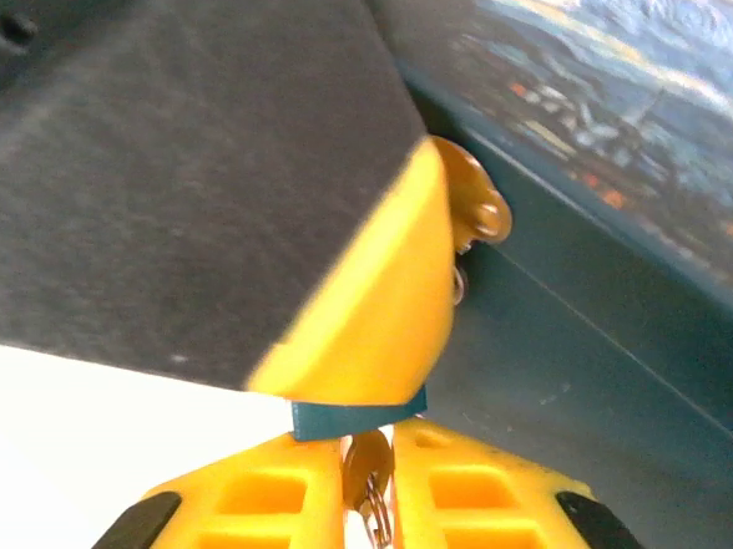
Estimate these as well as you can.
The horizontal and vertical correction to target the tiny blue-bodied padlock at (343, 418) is 0.4 centimetres left and 1.8 centimetres up.
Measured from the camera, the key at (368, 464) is 7.5 centimetres away.
